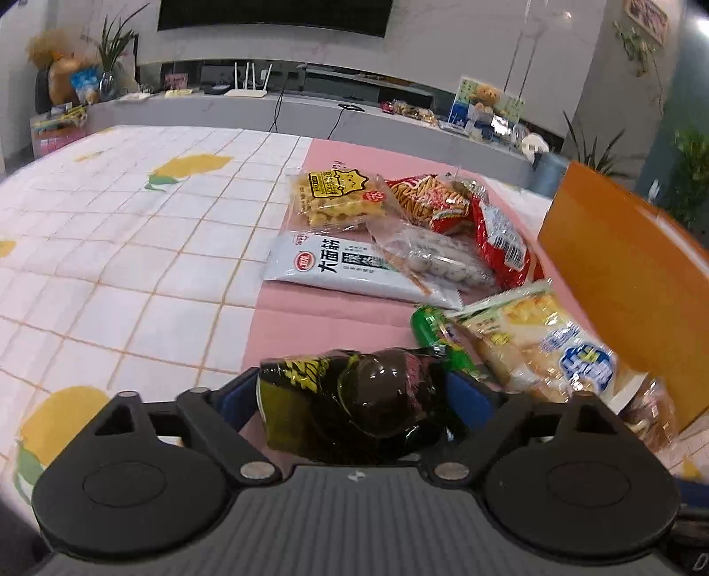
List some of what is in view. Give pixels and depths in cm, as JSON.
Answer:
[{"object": "long white noodle pack", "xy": [350, 270], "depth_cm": 23.5}, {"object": "yellow waffle pack", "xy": [336, 199], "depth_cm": 28.0}, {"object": "dark glossy snack pack", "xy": [354, 398], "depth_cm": 13.1}, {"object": "white label", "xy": [500, 239], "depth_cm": 25.4}, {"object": "counter", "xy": [111, 248], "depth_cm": 21.8}]

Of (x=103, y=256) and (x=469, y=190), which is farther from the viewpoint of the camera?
(x=469, y=190)

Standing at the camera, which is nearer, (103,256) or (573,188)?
(103,256)

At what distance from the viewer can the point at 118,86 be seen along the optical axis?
4.337 feet

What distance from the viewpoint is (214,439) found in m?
0.070

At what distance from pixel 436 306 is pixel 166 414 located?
0.195m

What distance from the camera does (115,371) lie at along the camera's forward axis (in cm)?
14.6

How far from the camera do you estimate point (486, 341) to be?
0.660 ft

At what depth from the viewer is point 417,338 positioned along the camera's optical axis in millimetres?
208

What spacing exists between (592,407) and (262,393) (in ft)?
0.386

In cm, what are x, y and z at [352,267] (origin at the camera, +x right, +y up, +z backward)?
(-0.3, 2.1, -23.8)

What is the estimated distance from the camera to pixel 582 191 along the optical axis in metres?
0.294

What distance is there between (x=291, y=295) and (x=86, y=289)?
15.8cm

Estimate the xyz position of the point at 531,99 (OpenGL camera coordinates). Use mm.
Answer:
(1012, 1146, -1468)

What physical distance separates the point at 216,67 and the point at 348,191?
1807 millimetres

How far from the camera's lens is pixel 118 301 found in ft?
0.596

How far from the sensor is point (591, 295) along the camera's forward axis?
275mm

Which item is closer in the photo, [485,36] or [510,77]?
[485,36]
